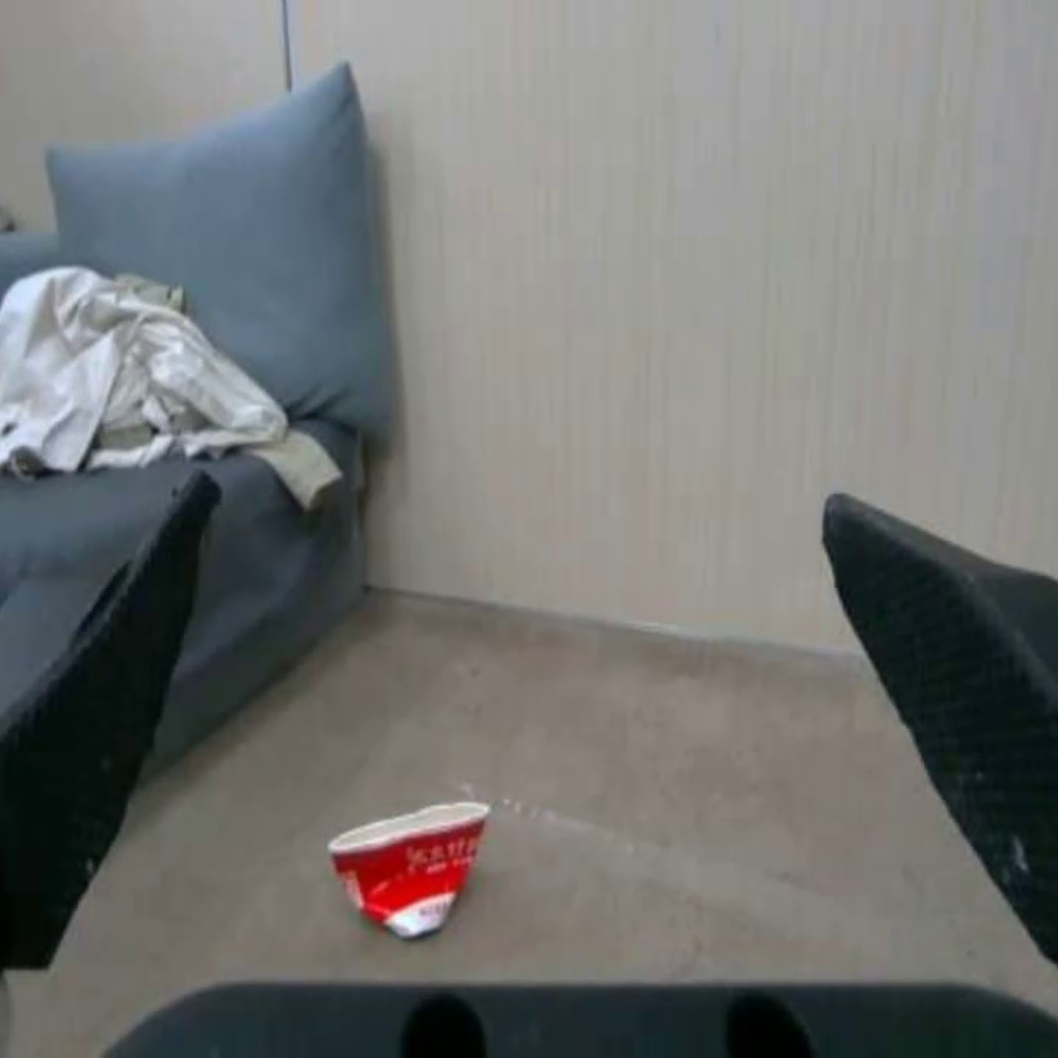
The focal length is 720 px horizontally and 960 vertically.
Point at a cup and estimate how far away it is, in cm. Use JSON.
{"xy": [412, 867], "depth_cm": 69.9}
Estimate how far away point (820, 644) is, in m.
1.062
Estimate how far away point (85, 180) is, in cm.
123.8
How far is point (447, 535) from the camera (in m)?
1.288
